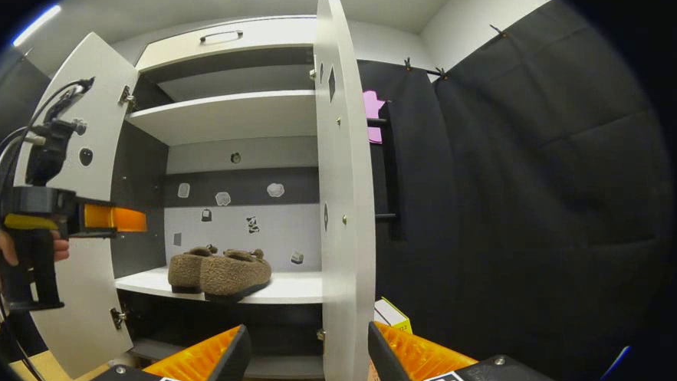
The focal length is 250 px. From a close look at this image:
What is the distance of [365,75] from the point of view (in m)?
1.05

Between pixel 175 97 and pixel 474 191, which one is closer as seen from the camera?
pixel 175 97

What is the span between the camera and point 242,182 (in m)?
0.71

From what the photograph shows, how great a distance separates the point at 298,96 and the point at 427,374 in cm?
54.1

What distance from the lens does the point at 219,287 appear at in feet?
1.07

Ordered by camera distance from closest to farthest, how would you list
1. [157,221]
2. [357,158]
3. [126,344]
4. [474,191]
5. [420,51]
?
[357,158], [126,344], [157,221], [474,191], [420,51]

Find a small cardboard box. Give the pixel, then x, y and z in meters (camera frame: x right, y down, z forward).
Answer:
(389, 316), at (0.133, 0.340, 0.510)

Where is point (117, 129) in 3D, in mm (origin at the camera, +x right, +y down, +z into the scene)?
(-506, -183, 383)

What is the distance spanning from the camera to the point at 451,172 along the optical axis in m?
0.98

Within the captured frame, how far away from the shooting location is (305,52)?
52.4cm

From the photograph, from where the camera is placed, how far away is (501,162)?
770mm

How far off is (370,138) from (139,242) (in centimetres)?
90.8

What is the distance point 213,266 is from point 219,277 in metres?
0.02

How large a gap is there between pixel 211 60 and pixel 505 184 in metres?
1.02

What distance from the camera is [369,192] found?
17.6 centimetres

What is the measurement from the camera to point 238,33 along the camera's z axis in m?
0.48

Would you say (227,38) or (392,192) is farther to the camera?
(227,38)

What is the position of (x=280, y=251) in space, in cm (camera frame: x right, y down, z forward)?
(-17.0, 20.5, 69.4)
